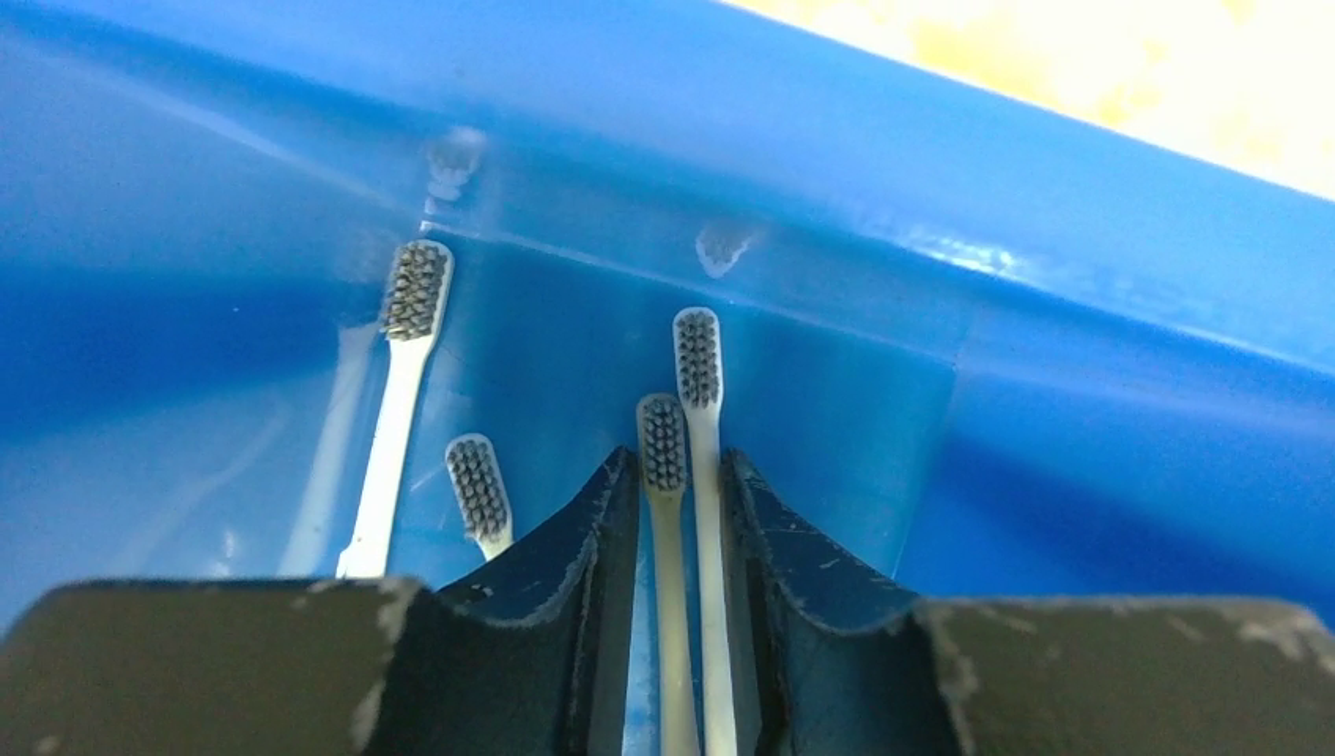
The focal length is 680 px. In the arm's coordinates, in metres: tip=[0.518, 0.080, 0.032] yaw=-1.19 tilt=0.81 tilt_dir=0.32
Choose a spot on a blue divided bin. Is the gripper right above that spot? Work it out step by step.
Blue divided bin: at (1022, 300)
Spot straight below the gripper: (677, 463)
Offset right in the picture ≈ 0.078 m
Offset up in the picture ≈ 0.038 m
Picture right, in the arm's axes = (cos(yaw), sin(yaw)) = (cos(-1.19), sin(-1.19)) = (0.372, -0.928)
Picture up, in the arm's axes = (-sin(yaw), cos(yaw)) = (0.928, 0.372)
Move = offset right × picture right + offset up × picture up = 0.078 × (0.372, -0.928) + 0.038 × (0.928, 0.372) = (0.064, -0.058) m
Target = tip + move = (0.518, 0.080) + (0.064, -0.058) = (0.582, 0.022) m
Length of the move = √(0.064² + (-0.058)²) = 0.086 m
Lined up (within 0.02 m)? 0.086 ≥ 0.02, so no
